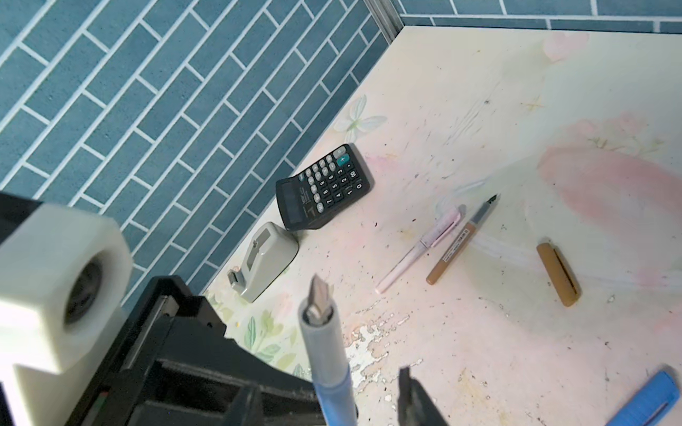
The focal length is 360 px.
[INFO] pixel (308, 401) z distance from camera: 134mm
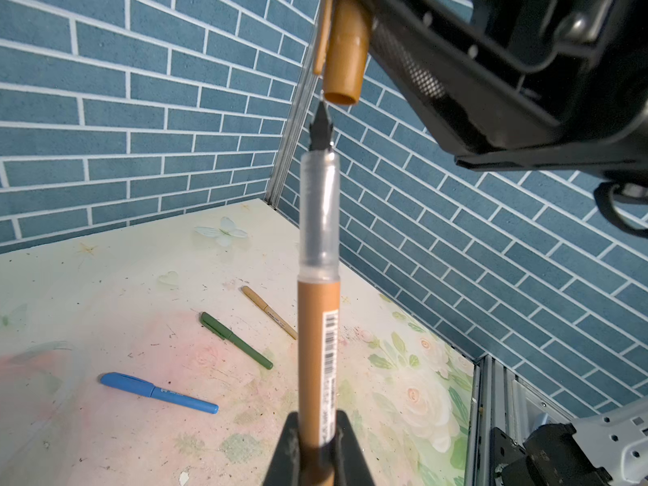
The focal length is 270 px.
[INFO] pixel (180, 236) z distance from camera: 554mm
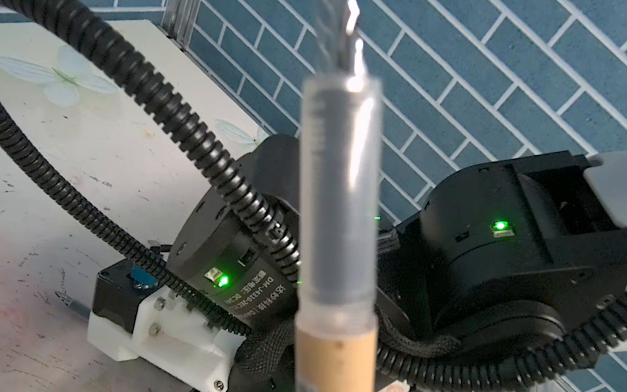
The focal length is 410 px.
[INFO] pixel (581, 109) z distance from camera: 513mm
